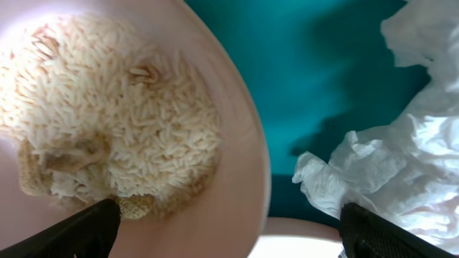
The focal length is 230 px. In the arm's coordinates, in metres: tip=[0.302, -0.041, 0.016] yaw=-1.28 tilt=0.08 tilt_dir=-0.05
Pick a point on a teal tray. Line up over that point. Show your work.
Teal tray: pixel (311, 56)
Spot straight below the gripper: (227, 212)
Error right in the image ≈ 0.033 m
Error up in the image ≈ 0.060 m
Image right, in the arm's axes = (cos(yaw), sin(yaw)) = (cos(-1.28), sin(-1.28)) = (0.287, -0.958)
Image up, in the arm's axes = (-sin(yaw), cos(yaw)) = (0.958, 0.287)
Move = error right × image right + error up × image up = 0.033 × (0.287, -0.958) + 0.060 × (0.958, 0.287) = (0.067, -0.014) m
Goal = tip + move = (0.302, -0.041) + (0.067, -0.014) = (0.369, -0.055) m
Length of the move = √(0.067² + (-0.014)²) = 0.068 m
Lined up to begin with (within 0.02 m)? 0.068 ≥ 0.02, so no
